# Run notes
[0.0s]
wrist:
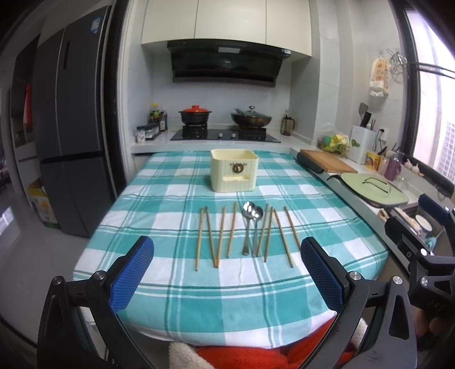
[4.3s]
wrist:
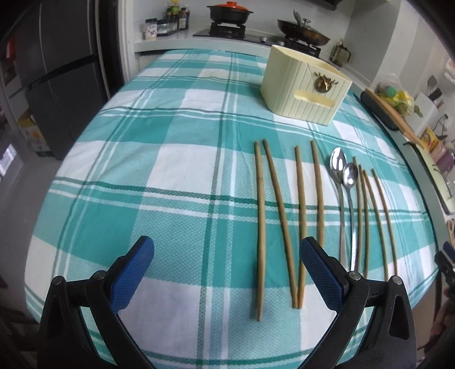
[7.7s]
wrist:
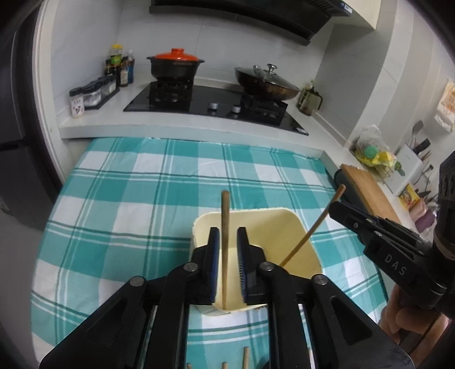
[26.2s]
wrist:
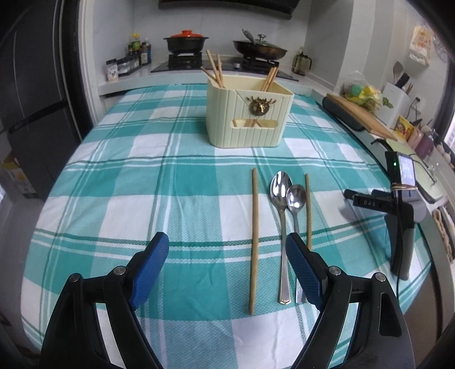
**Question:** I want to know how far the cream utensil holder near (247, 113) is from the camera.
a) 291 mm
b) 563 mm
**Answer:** a

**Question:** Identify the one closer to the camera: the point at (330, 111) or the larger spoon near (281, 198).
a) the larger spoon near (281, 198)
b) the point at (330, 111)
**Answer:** a

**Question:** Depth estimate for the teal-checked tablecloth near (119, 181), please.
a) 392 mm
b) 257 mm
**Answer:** b

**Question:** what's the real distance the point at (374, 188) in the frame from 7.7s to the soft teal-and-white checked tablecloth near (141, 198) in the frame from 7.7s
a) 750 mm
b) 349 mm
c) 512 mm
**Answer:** a

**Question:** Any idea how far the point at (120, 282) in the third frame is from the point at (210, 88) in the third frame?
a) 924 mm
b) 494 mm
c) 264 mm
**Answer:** a

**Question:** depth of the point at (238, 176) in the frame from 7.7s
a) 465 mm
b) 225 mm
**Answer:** a

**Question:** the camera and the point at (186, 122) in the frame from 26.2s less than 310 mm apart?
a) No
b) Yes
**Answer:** a

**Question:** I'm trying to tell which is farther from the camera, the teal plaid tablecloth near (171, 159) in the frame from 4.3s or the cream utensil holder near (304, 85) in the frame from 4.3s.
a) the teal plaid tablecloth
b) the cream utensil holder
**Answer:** b

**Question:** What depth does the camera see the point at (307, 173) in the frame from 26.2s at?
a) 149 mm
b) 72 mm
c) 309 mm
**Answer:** c

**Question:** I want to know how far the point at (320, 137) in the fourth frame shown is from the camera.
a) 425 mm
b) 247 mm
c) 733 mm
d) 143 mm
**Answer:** a

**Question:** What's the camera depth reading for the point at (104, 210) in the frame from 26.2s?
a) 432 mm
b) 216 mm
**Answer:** b

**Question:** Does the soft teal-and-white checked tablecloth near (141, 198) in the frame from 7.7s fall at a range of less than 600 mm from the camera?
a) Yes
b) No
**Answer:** a

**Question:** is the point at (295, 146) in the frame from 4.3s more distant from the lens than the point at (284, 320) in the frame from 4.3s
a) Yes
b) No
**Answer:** a

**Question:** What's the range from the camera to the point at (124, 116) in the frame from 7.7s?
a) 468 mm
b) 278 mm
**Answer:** a

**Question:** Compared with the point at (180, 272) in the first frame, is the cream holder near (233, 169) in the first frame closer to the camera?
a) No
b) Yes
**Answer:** a

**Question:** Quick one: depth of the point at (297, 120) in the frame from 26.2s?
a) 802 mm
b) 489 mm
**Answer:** b

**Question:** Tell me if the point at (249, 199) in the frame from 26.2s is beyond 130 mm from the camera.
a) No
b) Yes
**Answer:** b

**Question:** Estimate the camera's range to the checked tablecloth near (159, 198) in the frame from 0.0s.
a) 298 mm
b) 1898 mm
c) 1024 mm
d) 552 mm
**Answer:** d

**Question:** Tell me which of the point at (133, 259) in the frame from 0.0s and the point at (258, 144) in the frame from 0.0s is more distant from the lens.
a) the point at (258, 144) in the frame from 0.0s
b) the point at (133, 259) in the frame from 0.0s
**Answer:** a

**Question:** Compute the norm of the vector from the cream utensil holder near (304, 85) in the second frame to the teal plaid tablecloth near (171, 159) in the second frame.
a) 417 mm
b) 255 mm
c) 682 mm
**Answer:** b

